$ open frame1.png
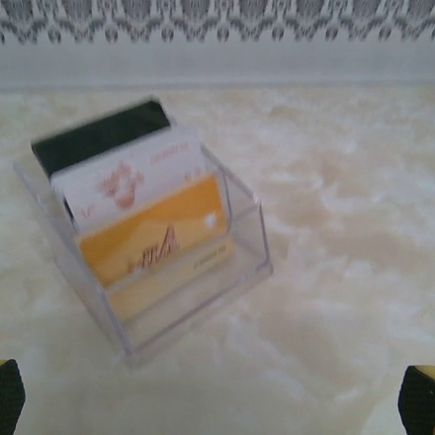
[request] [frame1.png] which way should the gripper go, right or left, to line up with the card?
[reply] Left.
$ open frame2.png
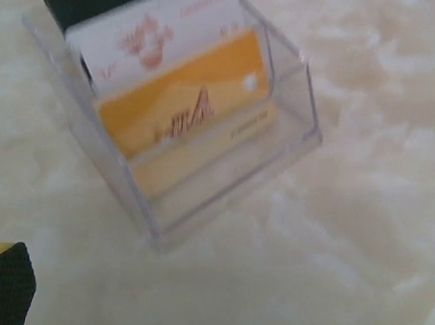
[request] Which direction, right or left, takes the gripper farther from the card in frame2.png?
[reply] Right.
